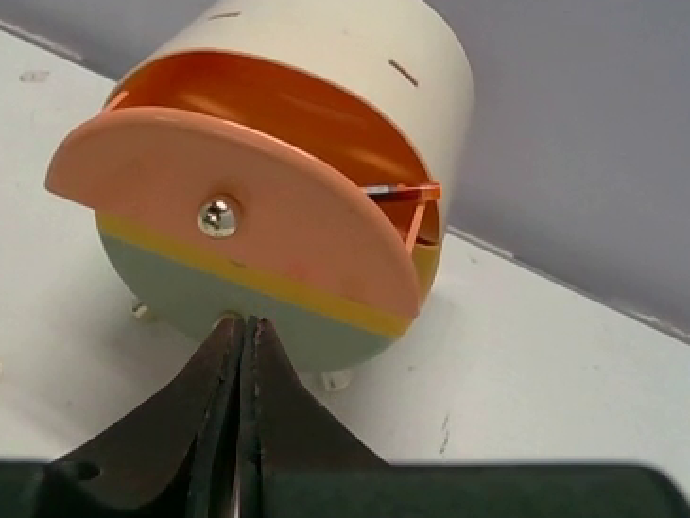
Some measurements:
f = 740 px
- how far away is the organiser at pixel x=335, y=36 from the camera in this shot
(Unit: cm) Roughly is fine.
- around 43 cm
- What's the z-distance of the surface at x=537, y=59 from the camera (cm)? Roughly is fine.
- around 64 cm
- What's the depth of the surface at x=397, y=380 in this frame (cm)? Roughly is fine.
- around 58 cm
